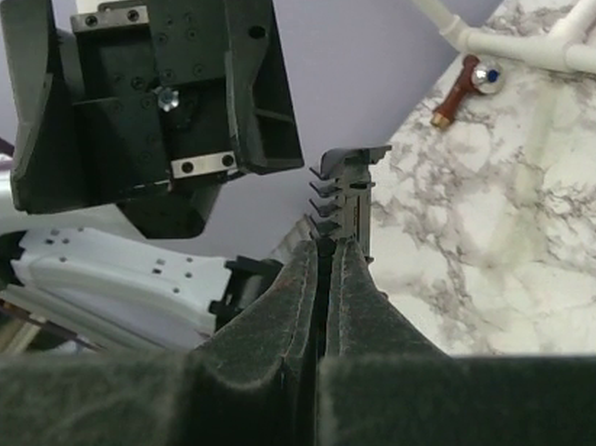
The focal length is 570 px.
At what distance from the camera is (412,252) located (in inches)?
24.10

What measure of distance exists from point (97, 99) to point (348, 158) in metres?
0.175

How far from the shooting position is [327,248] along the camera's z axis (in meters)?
0.136

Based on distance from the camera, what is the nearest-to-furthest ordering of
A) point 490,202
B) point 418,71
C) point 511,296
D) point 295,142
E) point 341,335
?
point 341,335 < point 295,142 < point 511,296 < point 490,202 < point 418,71

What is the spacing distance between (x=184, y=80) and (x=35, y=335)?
246.2 cm

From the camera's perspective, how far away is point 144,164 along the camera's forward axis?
0.907 ft

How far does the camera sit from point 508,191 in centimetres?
53.6

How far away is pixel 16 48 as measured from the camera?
0.820 ft

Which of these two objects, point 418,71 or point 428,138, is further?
point 418,71

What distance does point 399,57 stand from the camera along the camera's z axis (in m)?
0.800

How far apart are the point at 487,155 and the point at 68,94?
0.456 metres

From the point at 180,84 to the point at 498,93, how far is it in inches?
18.41

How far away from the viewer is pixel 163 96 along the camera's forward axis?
27.8 centimetres

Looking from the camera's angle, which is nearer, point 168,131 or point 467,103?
point 168,131

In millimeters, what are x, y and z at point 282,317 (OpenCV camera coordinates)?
(-2, 15, 94)

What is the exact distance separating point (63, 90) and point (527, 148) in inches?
17.41

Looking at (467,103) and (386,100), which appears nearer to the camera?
(467,103)

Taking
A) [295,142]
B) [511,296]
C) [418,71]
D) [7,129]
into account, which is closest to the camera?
[295,142]

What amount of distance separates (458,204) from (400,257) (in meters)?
0.087

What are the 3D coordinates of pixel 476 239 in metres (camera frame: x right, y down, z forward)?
(0.172, 0.016, 0.539)

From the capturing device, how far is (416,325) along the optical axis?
1.800 feet

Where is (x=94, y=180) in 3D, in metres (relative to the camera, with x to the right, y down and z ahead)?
(-0.094, -0.020, 0.273)

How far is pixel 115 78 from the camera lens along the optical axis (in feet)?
0.930
